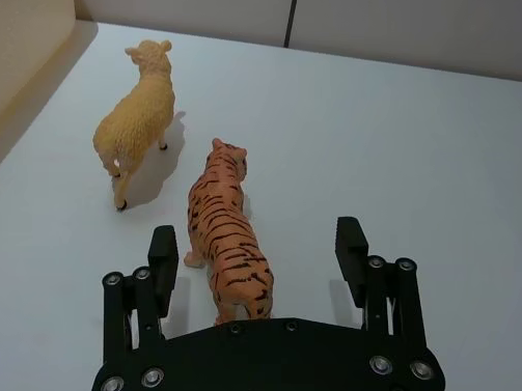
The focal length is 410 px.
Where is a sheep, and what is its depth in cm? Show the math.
Position in the image: (139, 117)
Edge pixels: (109, 112), (164, 133)
Size in pixels = √((164 - 109)² + (133 - 112)²) = 59 px
True size ≈ 3.2 cm
Distance = focal length × true size / size in pixels = 410 × 3.2 / 59 = 22.2 cm
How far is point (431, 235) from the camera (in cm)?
24.9
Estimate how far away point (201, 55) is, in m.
0.370
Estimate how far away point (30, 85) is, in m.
0.306
